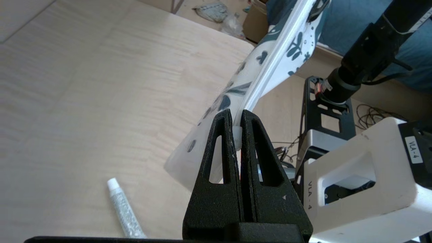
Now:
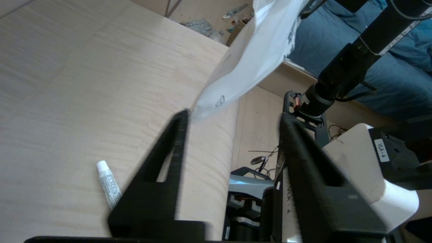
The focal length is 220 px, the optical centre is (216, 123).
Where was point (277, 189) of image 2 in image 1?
[298, 183]
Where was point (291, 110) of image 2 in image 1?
[312, 98]
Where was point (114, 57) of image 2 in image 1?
[120, 65]
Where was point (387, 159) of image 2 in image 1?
[420, 160]
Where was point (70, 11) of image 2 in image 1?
[75, 20]
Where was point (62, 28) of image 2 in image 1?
[68, 39]
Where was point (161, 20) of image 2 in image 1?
[168, 17]
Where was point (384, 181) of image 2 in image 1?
[416, 186]
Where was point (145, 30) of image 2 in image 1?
[151, 31]
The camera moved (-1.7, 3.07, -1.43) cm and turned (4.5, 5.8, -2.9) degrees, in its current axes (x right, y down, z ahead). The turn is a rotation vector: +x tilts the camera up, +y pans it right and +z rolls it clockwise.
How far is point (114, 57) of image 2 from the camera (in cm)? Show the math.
In image 1: (120, 65)
Lens distortion: small
Without the rotation = (120, 65) rotated by (-4.5, -5.8, 2.9) degrees = (97, 75)
Shift in y = 75 - 57 = 18 px
Pixels from centre = 75 - 123 = -48 px
Depth = (focal length × move down - pixels from centre × move ahead) / shift = (220 × 3.07 - (-48) × (-1.43)) / 18 = (675.4 - 68.64) / 18 = 606.76 / 18 = 33.7 cm
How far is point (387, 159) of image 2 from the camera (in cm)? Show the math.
In image 1: (420, 160)
Lens distortion: small
Without the rotation = (420, 160) rotated by (-4.5, -5.8, 2.9) degrees = (383, 183)
Shift in y = 183 - 159 = 24 px
Pixels from centre = 183 - 123 = 60 px
Depth = (focal length × move down - pixels from centre × move ahead) / shift = (220 × 3.07 - 60 × (-1.43)) / 24 = (675.4 - (-85.8)) / 24 = 761.2 / 24 = 31.7 cm
